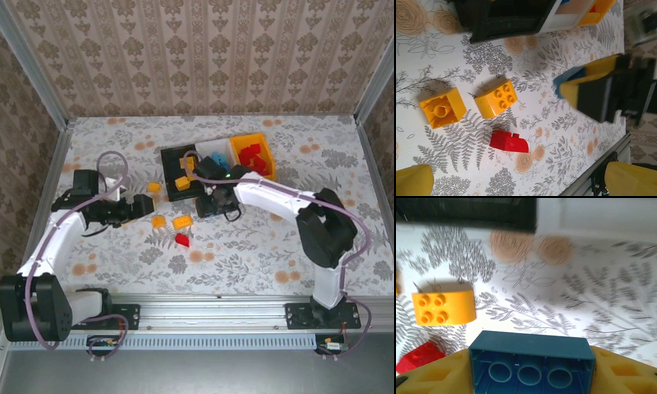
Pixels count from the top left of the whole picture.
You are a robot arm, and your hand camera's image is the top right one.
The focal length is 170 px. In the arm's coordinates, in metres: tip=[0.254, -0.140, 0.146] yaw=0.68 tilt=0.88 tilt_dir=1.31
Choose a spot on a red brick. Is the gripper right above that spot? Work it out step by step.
Red brick: at (508, 141)
Going straight down, the gripper lands at: (433, 141)
Error right in the picture ≈ 0.083 m
Error up in the picture ≈ -0.007 m
Picture right, in the arm's axes = (cos(yaw), sin(yaw)) = (cos(0.68), sin(0.68)) = (0.778, 0.629)
Picture up, in the arm's axes = (-sin(yaw), cos(yaw)) = (-0.629, 0.778)
Move = error right × picture right + error up × picture up = 0.083 × (0.778, 0.629) + (-0.007) × (-0.629, 0.778) = (0.069, 0.047) m
Goal = tip + move = (0.254, -0.140) + (0.069, 0.047) = (0.323, -0.093) m
Length of the move = √(0.069² + 0.047²) = 0.083 m
Lined up (within 0.02 m)? 0.083 ≥ 0.02, so no
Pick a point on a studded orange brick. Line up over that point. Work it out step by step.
Studded orange brick: at (496, 98)
Going straight down, the gripper lands at: (433, 141)
Error right in the picture ≈ 0.072 m
Error up in the picture ≈ 0.048 m
Picture right, in the arm's axes = (cos(yaw), sin(yaw)) = (cos(0.68), sin(0.68)) = (0.778, 0.629)
Picture up, in the arm's axes = (-sin(yaw), cos(yaw)) = (-0.629, 0.778)
Move = error right × picture right + error up × picture up = 0.072 × (0.778, 0.629) + 0.048 × (-0.629, 0.778) = (0.026, 0.083) m
Goal = tip + move = (0.254, -0.140) + (0.026, 0.083) = (0.280, -0.057) m
Length of the move = √(0.026² + 0.083²) = 0.087 m
Lined up already (within 0.02 m)? 0.087 ≥ 0.02, so no
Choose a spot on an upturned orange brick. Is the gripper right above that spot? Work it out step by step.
Upturned orange brick: at (443, 107)
Going straight down, the gripper lands at: (433, 141)
Error right in the picture ≈ 0.003 m
Error up in the picture ≈ 0.036 m
Picture right, in the arm's axes = (cos(yaw), sin(yaw)) = (cos(0.68), sin(0.68)) = (0.778, 0.629)
Picture up, in the arm's axes = (-sin(yaw), cos(yaw)) = (-0.629, 0.778)
Move = error right × picture right + error up × picture up = 0.003 × (0.778, 0.629) + 0.036 × (-0.629, 0.778) = (-0.020, 0.030) m
Goal = tip + move = (0.254, -0.140) + (-0.020, 0.030) = (0.234, -0.110) m
Length of the move = √((-0.020)² + 0.030²) = 0.036 m
Lined up (within 0.02 m)? 0.036 ≥ 0.02, so no
